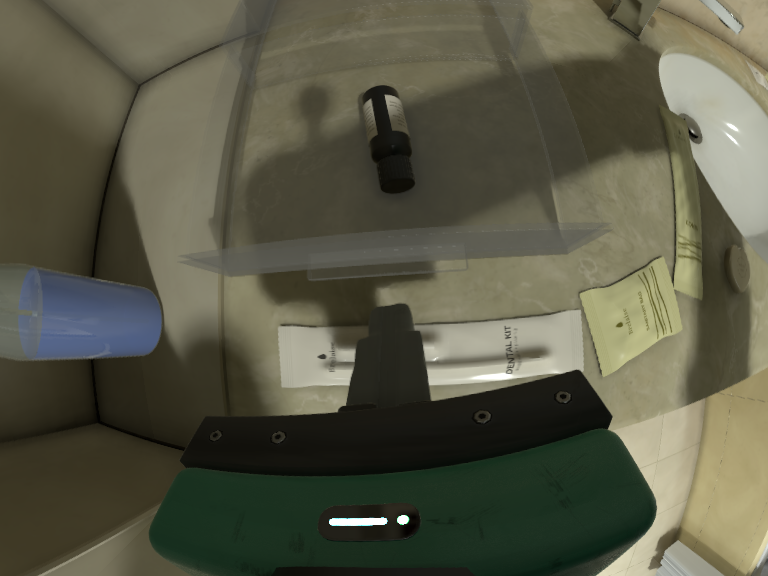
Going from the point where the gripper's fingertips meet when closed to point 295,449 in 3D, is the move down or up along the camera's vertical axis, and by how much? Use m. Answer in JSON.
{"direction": "down", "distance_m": 0.021}

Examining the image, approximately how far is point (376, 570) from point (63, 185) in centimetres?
42.0

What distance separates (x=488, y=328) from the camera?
0.201 metres

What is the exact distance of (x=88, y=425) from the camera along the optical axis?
0.216 meters

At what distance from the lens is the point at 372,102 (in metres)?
0.197

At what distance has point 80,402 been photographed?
213 mm

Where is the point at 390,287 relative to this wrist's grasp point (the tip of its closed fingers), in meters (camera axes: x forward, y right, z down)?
(0.052, 0.000, -0.018)

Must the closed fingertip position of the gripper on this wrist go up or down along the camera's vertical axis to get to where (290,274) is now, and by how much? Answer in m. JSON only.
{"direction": "up", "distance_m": 0.027}

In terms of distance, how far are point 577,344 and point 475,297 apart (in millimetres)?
84

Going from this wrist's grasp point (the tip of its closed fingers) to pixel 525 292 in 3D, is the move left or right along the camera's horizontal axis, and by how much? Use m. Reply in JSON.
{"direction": "right", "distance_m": 0.094}

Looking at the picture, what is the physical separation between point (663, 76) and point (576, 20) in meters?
0.221

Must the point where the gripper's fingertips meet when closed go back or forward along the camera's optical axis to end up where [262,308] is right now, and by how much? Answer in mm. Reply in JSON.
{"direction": "forward", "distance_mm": 61}

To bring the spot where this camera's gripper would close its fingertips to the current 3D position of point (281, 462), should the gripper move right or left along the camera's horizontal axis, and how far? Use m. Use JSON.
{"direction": "left", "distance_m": 0.029}

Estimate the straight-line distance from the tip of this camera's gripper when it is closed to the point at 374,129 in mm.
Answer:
129

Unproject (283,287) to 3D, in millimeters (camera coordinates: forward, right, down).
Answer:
(225, -75, 0)

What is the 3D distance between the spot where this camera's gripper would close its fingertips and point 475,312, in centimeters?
7.2

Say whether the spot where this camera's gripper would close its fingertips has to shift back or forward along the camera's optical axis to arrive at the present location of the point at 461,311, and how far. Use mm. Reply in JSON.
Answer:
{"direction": "forward", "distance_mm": 44}

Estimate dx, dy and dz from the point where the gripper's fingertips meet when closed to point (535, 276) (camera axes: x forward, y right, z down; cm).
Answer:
(4.1, 10.3, -2.6)

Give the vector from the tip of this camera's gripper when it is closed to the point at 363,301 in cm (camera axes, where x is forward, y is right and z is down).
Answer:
(5.3, -1.9, -0.8)

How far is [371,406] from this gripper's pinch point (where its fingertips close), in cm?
7.7
